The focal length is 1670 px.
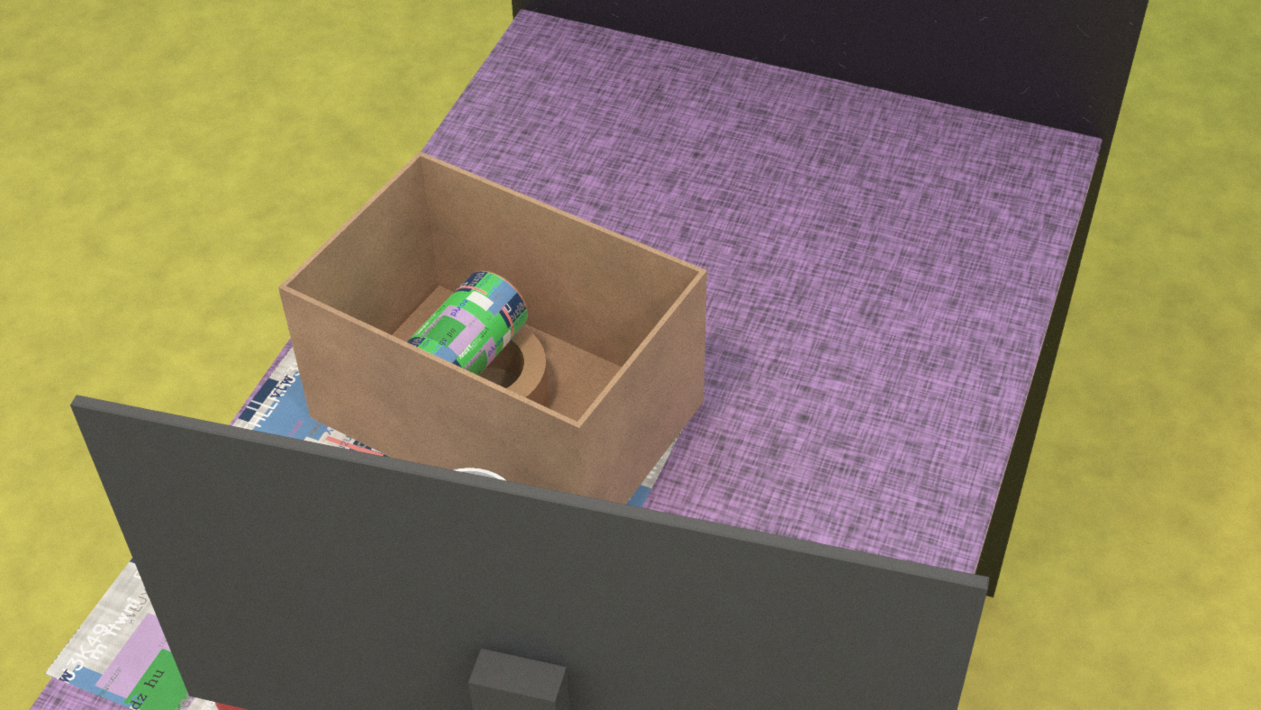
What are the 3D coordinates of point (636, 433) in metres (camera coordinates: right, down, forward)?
(0.005, 0.067, 1.409)

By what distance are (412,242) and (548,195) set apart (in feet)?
0.701

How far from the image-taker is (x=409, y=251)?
1.558m

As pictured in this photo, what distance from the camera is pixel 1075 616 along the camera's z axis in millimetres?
2382

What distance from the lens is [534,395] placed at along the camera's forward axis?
148.4 cm

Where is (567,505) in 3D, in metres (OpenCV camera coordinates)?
(-0.034, 0.081, 0.900)

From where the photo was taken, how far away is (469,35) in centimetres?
331.0

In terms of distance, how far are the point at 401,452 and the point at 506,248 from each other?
0.212 m

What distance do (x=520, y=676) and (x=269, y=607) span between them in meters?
0.174

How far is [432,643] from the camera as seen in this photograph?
104.7cm

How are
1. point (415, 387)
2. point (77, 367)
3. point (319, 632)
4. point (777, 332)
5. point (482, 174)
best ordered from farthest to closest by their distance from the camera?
point (77, 367) > point (482, 174) > point (777, 332) > point (415, 387) > point (319, 632)

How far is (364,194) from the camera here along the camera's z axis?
3.003m

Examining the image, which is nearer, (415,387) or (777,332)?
(415,387)

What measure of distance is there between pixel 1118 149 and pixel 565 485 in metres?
1.997

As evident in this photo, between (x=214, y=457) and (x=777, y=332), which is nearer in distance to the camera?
(x=214, y=457)

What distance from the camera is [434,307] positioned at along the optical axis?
1.613m

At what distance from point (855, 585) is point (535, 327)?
0.751 meters

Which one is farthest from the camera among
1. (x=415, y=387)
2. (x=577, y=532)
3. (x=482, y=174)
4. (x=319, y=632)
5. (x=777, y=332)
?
(x=482, y=174)

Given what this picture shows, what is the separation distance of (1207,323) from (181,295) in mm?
1721

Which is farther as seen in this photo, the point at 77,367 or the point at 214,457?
the point at 77,367

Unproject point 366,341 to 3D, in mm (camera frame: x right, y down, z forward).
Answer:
(-219, -11, 1381)

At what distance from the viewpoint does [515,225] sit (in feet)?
4.925

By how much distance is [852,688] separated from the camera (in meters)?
0.961
